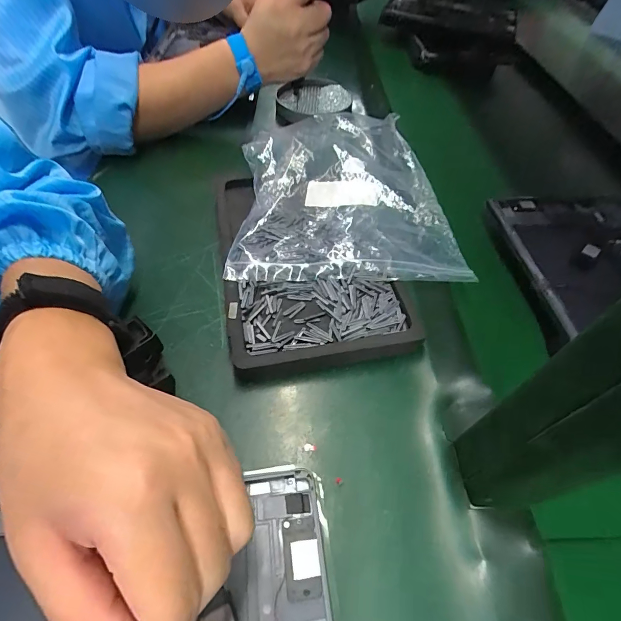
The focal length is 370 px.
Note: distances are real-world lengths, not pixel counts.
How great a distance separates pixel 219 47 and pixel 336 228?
0.285 meters

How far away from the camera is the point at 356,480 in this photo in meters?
0.249

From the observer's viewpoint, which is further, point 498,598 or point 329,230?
point 329,230

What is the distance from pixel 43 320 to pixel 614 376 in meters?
0.242

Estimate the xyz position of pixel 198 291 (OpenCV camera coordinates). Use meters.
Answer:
(-0.104, -0.017, 0.344)

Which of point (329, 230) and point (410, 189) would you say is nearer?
point (329, 230)

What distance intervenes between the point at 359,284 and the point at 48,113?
0.379 meters

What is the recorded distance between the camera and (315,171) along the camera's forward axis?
425 millimetres

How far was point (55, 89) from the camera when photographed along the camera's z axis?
38.9 cm

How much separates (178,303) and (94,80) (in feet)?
0.883

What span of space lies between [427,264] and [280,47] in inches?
12.00

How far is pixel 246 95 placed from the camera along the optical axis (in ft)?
1.655

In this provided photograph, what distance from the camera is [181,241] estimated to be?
380 millimetres

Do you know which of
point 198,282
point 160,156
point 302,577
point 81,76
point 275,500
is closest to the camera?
point 302,577

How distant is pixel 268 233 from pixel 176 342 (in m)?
0.132

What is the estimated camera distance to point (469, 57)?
0.716 m

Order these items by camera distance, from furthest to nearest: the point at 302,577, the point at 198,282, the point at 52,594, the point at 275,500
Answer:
the point at 198,282 → the point at 275,500 → the point at 302,577 → the point at 52,594

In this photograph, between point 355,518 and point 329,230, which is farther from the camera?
point 329,230

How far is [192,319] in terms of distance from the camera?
0.325 m

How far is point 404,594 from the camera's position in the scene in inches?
8.35

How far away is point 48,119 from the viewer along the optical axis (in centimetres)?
40.0

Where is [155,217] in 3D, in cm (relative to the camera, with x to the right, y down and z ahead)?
(-16.7, -10.0, 40.1)

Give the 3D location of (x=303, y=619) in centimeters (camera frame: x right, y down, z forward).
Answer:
(-0.3, 15.4, 18.5)
